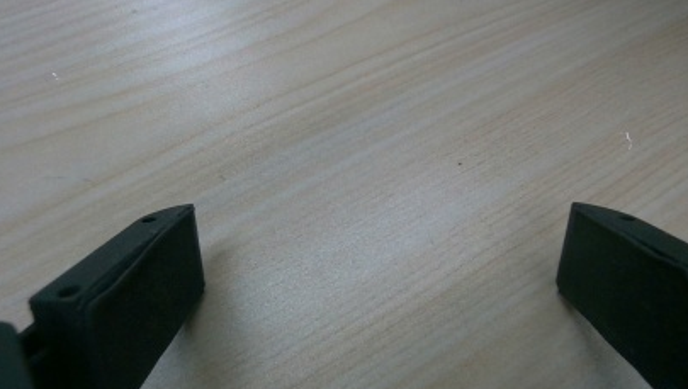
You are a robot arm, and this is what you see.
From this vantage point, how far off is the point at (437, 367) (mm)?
Its depth is about 111 millimeters.
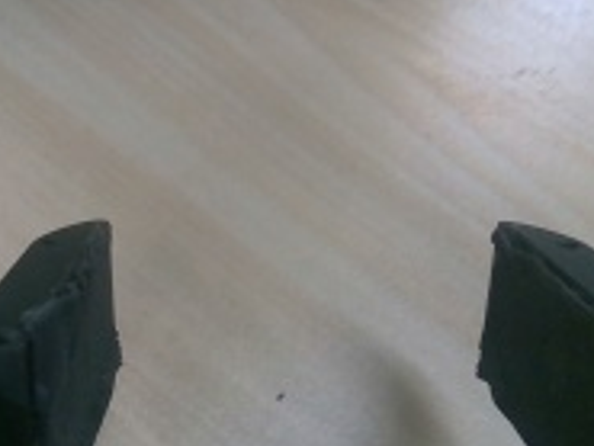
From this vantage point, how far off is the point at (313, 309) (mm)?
Its depth is about 129 millimeters.
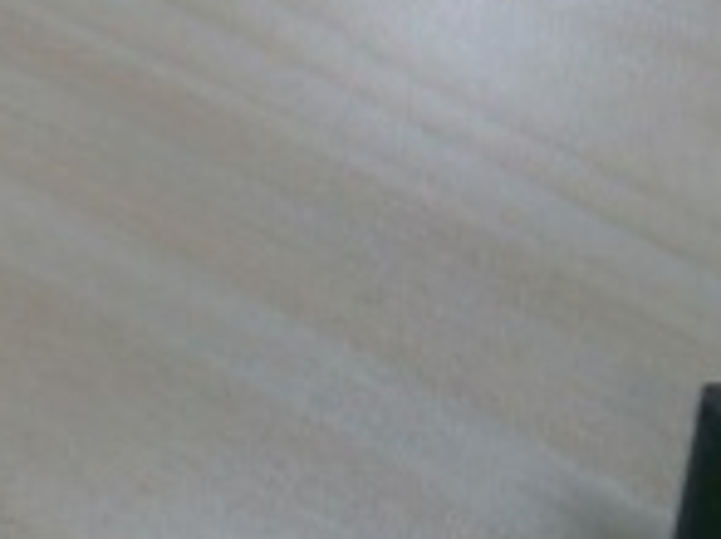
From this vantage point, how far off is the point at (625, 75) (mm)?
Its depth is about 145 millimeters.
